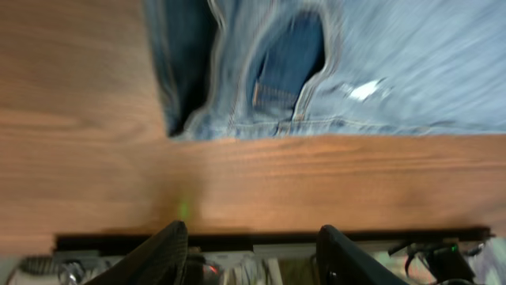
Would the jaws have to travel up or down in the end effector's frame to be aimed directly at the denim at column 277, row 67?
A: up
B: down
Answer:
A: up
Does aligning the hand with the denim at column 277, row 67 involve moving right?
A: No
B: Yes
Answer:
B: Yes
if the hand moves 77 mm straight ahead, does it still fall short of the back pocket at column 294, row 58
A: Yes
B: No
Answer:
A: Yes
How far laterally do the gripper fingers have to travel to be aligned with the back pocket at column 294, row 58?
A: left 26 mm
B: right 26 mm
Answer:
B: right 26 mm
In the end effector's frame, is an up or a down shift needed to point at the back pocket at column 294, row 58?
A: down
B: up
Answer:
B: up
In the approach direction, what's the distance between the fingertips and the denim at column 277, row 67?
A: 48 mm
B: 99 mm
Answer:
B: 99 mm
